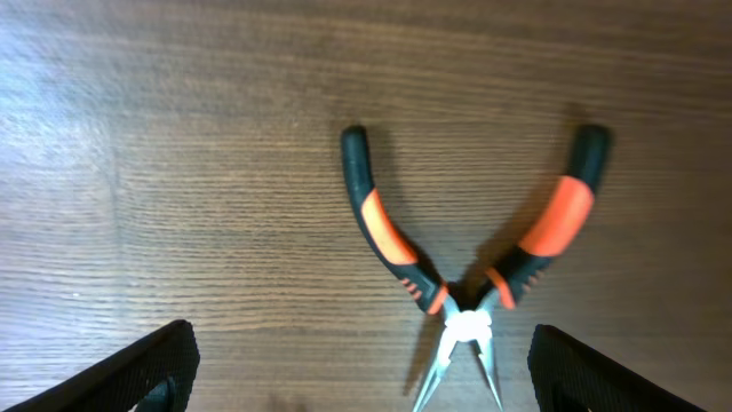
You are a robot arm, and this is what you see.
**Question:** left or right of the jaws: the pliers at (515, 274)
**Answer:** right

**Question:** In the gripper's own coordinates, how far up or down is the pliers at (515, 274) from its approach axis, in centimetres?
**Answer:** down: 2.7

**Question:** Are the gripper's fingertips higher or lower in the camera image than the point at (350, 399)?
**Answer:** higher

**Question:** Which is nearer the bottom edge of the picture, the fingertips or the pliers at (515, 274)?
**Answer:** the fingertips

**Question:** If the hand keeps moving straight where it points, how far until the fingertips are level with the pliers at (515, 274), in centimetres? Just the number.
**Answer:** 6.9

